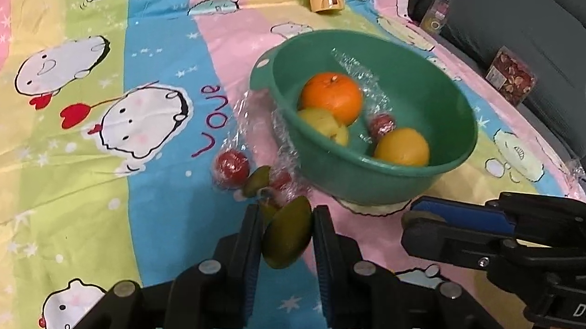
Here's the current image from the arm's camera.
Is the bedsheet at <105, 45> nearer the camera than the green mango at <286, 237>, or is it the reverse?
the green mango

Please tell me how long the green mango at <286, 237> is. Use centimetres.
3.1 cm

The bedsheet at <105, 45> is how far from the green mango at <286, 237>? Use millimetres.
414 mm

